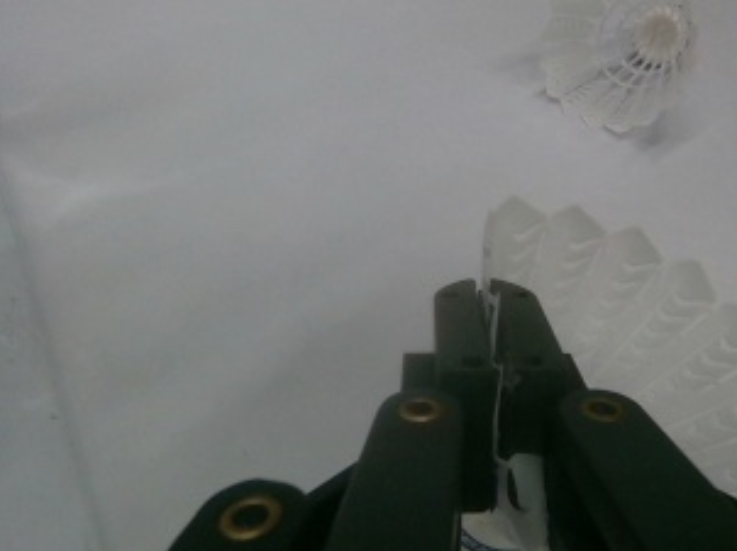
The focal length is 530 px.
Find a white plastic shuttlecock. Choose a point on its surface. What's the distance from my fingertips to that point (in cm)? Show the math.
Where the fingertips would meet: pixel (475, 327), depth ≈ 11.4 cm
White plastic shuttlecock: pixel (621, 42), depth ≈ 24.8 cm
Ahead = object depth - fingertip depth = 24.8 - 11.4 = 13.4 cm
Right of the fingertips ≈ 8.0 cm
Down from the fingertips ≈ -12.5 cm
Distance = √(ahead² + right² + down²) = √(13.4² + 8.0² + (-12.5)²) = 20.0 cm
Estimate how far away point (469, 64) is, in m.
0.255
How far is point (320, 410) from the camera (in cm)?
15.5
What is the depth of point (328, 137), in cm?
22.2
